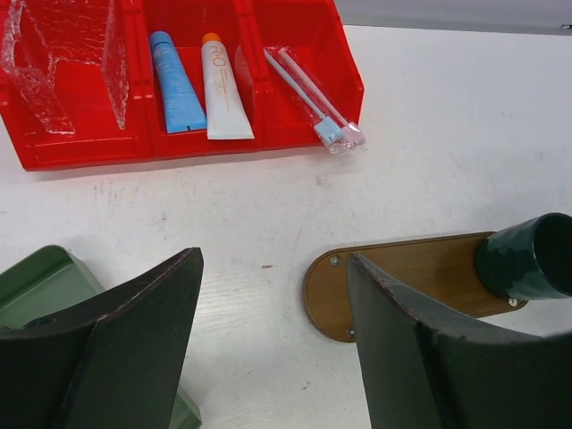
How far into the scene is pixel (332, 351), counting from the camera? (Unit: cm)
38.1
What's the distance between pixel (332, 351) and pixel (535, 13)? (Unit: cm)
74.2
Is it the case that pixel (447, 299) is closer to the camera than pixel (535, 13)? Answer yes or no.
yes
